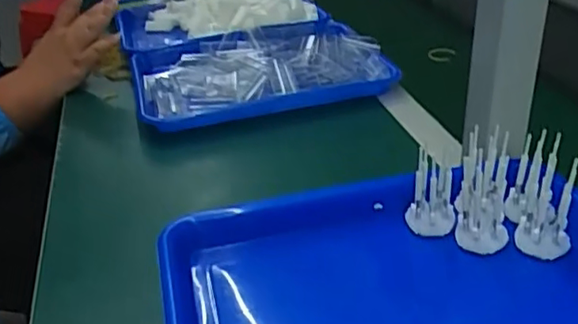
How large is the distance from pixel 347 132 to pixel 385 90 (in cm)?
11.9

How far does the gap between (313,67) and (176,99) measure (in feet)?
0.622

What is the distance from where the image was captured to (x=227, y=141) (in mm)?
748

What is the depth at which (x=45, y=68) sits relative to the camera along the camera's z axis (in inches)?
36.20

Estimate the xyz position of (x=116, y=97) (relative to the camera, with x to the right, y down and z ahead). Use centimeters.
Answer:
(-24.8, -9.3, 87.8)

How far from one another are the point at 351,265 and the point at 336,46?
40.4 cm

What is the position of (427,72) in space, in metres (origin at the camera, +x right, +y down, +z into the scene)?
(0.214, -0.139, 0.946)

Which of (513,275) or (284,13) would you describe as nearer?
(513,275)

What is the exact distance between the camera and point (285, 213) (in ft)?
1.654

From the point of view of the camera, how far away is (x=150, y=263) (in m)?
0.557

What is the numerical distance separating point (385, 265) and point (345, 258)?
0.034 meters

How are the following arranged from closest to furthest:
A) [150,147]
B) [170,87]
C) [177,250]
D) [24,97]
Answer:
[177,250] → [150,147] → [170,87] → [24,97]

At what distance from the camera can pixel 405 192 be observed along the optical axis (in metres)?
0.497

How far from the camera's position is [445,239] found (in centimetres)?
49.1

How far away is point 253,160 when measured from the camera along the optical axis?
2.328ft

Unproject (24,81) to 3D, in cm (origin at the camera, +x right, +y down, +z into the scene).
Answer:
(-40.4, -12.3, 93.4)

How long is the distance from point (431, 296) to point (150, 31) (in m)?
0.760

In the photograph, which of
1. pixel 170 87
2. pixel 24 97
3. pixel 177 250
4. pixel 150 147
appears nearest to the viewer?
pixel 177 250

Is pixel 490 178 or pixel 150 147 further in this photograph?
pixel 150 147

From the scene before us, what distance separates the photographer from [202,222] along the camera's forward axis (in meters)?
0.489

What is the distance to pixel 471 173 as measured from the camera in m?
0.488

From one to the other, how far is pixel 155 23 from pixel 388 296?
2.391ft

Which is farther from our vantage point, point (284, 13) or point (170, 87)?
point (284, 13)
